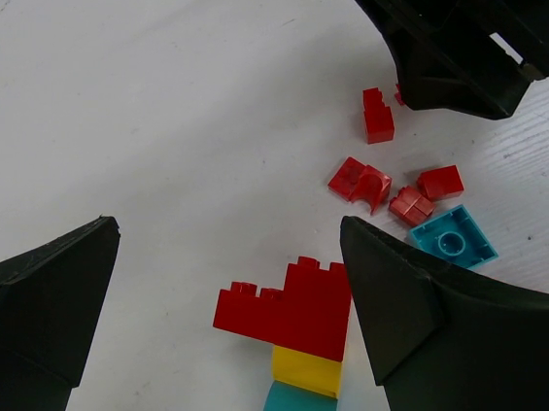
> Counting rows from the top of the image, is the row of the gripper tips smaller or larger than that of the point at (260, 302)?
smaller
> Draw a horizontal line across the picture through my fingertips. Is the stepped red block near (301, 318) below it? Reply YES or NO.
YES
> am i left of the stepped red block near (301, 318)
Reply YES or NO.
YES
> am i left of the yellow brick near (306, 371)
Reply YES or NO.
YES
